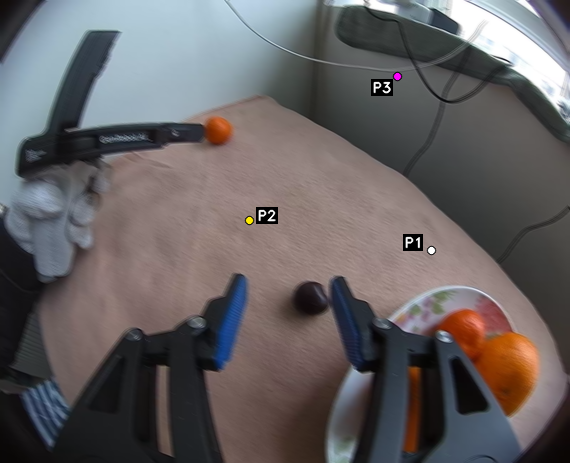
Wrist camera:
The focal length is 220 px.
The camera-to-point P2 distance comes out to 192 mm.
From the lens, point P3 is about 256 mm away.
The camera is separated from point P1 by 173 mm.
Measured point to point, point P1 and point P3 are 277 mm apart.
